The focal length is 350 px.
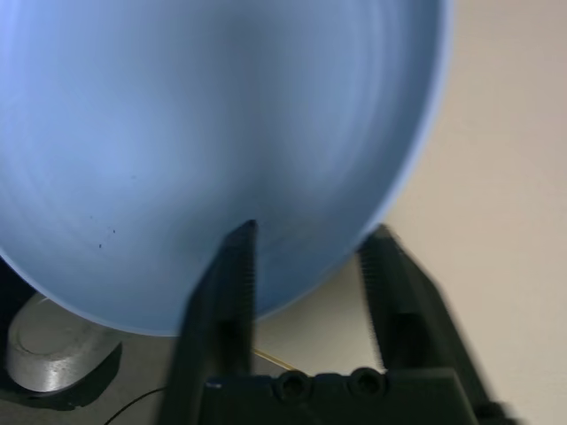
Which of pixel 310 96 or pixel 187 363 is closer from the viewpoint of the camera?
pixel 187 363

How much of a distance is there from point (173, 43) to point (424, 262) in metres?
0.131

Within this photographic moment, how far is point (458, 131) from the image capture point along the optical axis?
0.418ft

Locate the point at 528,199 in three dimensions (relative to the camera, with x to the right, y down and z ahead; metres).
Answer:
(0.090, -0.005, 0.124)

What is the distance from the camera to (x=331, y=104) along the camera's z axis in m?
0.126

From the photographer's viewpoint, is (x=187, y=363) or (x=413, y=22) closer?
(x=187, y=363)

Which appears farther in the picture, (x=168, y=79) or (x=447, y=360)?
(x=168, y=79)

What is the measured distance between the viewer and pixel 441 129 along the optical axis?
5.03 inches

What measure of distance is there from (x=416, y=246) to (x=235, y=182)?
75 millimetres

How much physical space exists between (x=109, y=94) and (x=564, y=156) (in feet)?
0.586

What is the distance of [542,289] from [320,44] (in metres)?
0.120

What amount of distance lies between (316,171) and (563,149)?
8.6 centimetres

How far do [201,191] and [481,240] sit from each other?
0.110 meters

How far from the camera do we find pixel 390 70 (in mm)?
118

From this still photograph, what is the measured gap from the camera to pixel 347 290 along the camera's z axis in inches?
5.78

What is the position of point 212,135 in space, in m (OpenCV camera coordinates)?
(-0.027, -0.031, 0.140)

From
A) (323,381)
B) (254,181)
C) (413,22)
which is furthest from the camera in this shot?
(254,181)

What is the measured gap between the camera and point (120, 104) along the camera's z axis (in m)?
0.149

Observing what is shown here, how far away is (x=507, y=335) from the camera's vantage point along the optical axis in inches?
5.09

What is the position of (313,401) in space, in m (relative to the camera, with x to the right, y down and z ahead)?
(0.006, 0.033, 0.060)

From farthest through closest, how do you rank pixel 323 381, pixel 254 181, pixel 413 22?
1. pixel 254 181
2. pixel 413 22
3. pixel 323 381

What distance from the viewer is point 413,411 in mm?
57

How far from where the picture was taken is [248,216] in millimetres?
139
